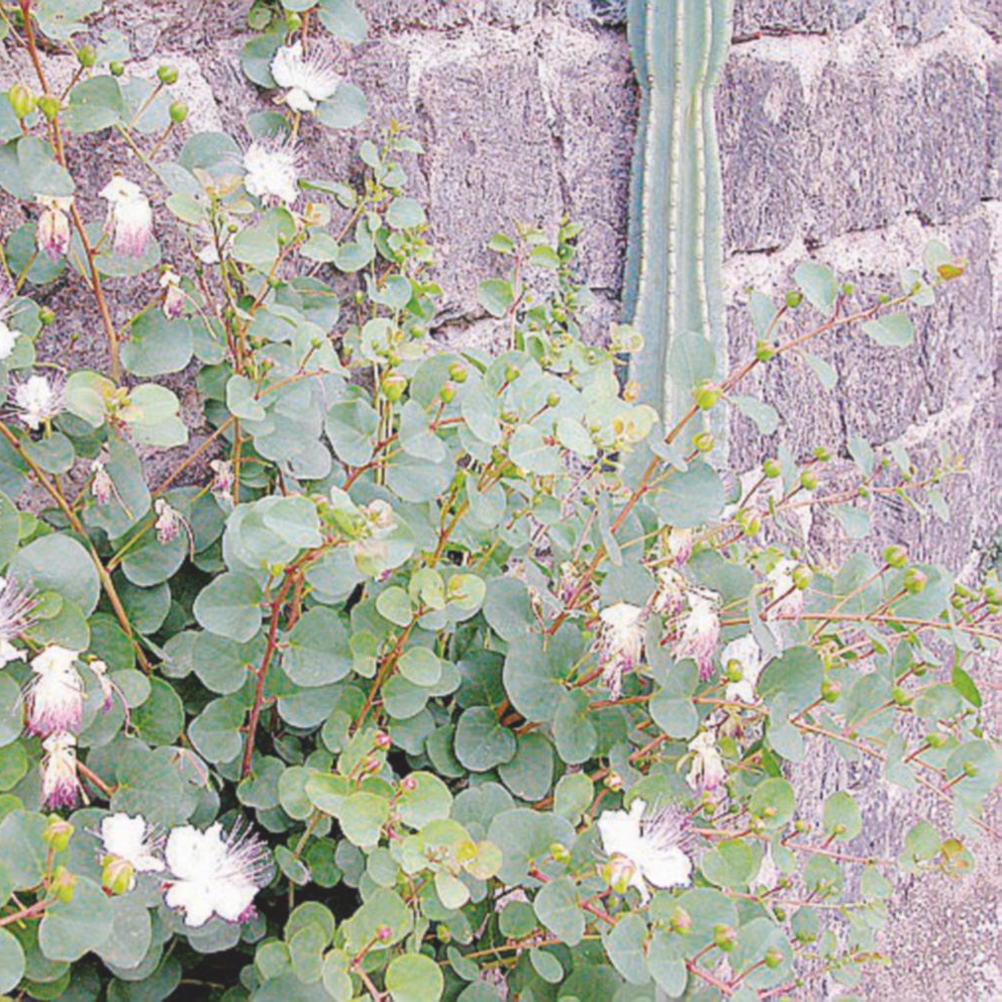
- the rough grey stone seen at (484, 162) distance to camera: 1.40 meters
